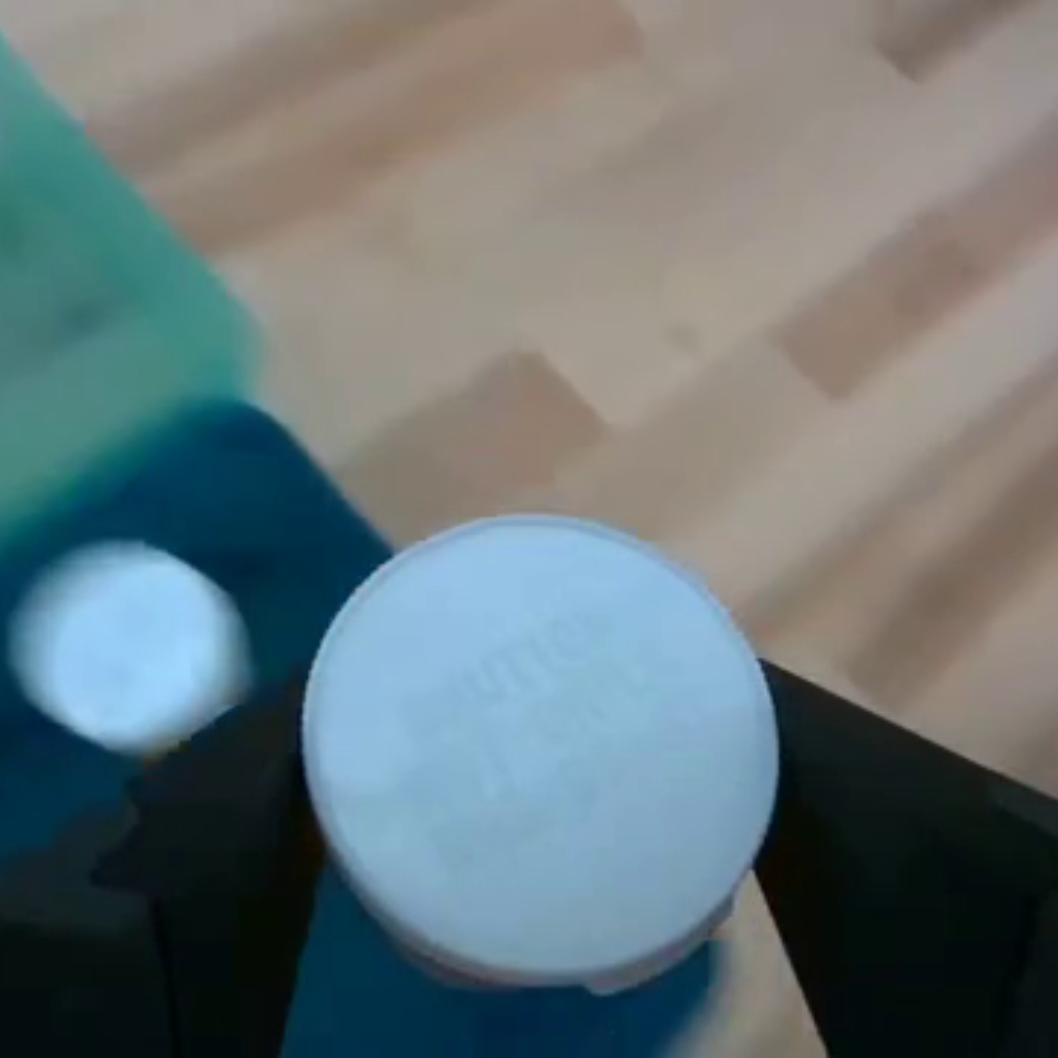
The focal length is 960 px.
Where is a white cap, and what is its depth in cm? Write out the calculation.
Pixel: (539, 733)
Edge pixels: (540, 518), (540, 983)
Size in pixels = 983 - 518 = 465 px
Physical size ~ 4.5 cm
Distance = focal length * physical size / size in pixels = 960 * 4.5 / 465 = 9.3 cm
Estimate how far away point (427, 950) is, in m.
0.088
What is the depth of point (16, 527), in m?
0.228
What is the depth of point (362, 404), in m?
0.327
